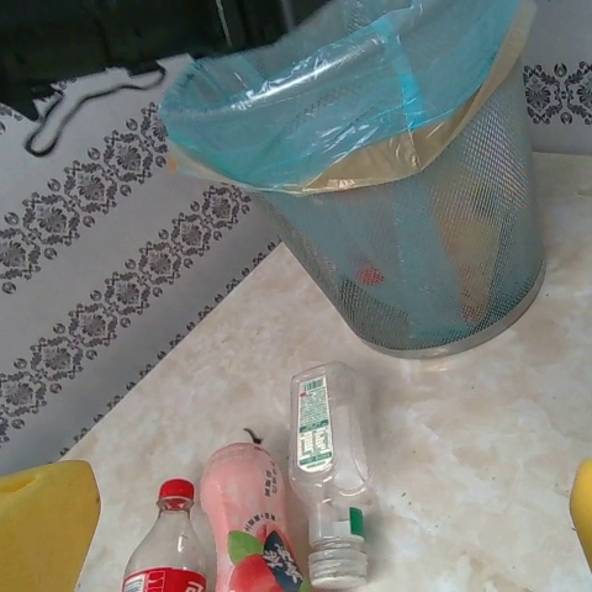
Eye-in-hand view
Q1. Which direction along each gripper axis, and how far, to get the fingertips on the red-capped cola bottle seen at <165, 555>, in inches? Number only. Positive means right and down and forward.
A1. [-5.0, 10.4, 7.0]

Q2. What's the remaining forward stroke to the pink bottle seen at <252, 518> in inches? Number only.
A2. 7.1

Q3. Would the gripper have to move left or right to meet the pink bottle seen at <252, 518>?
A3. left

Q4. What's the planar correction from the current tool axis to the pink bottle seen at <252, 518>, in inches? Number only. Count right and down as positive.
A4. [-2.3, 8.8]

